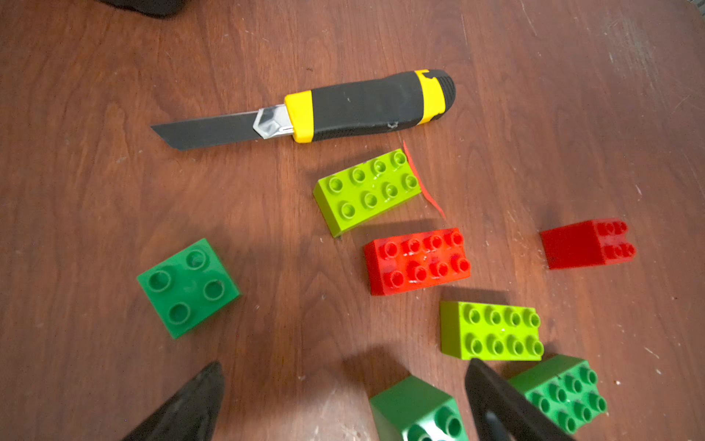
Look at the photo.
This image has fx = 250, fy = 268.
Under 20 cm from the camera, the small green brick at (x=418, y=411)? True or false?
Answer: True
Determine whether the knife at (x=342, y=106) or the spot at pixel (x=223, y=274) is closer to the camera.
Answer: Going with the spot at pixel (x=223, y=274).
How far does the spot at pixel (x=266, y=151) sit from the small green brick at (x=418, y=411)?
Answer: roughly 16.0 cm
